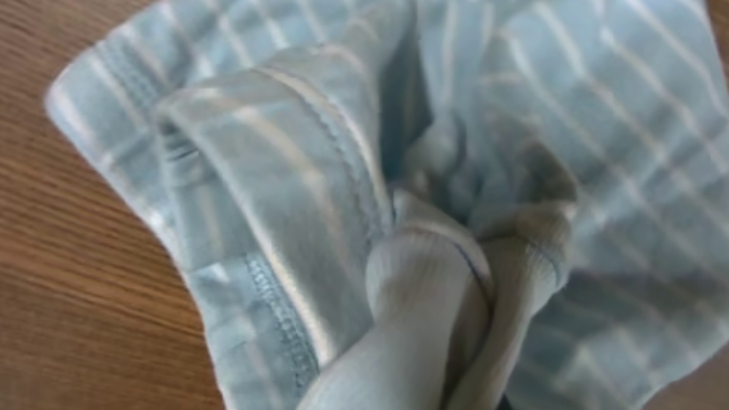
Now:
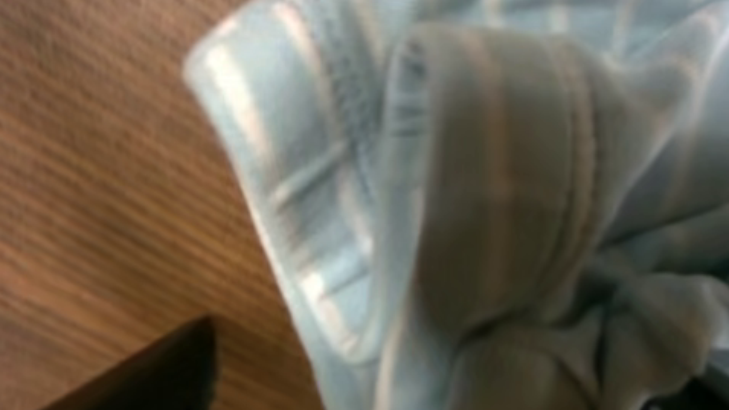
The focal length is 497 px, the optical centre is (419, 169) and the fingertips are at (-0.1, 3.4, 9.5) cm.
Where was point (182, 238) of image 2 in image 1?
[84, 200]
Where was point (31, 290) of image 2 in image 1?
out of view
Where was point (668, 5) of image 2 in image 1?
[335, 6]
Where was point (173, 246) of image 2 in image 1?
[79, 206]
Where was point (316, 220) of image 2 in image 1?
[146, 178]
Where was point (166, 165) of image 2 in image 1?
[65, 154]
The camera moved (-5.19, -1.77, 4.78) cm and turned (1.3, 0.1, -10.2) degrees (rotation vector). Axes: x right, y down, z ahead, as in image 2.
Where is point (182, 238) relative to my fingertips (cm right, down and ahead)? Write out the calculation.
Match in image 1: (84, 200)
Lens distortion: small
Without the rotation = (84, 200) rotated by (-1.3, -0.1, 10.2) degrees = (81, 151)
Disparity in x = 81 − 182 = -101 px
Pixels from centre = 81 − 419 = -338 px
Depth = (focal length × move right − pixels from centre × move ahead) ÷ disparity = (497 × (-5.19) − (-338) × 4.78) ÷ (-101) = (-2579.43 − (-1615.64)) ÷ (-101) = -963.79 ÷ (-101) = 9.5 cm
Right of the camera = (x − centre x) × depth ÷ focal length = (182 − 419) × 9.5 ÷ 497 = -4.5 cm
Down from the camera = (y − centre y) × depth ÷ focal length = (238 − 169) × 9.5 ÷ 497 = 1.3 cm
Offset = (right, down, depth) − fingertips = (-4.5, 1.3, 9.5) − (-0.1, 3.4, 9.5) = (-4.4, -2.1, 0.0) cm
If I closed now, would that point be between the fingertips? maybe
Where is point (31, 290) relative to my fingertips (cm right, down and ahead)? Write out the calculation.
Match in image 1: out of view, so can't triangulate
Estimated depth ≈ 9.3 cm
Right of the camera ≈ -7.4 cm
Down from the camera ≈ 2.3 cm
Offset = (right, down, depth) − fingertips = (-7.4, 2.3, 9.3) − (-0.1, 3.4, 9.5) = (-7.3, -1.1, -0.2) cm
If I closed now, would that point be between the fingertips? no
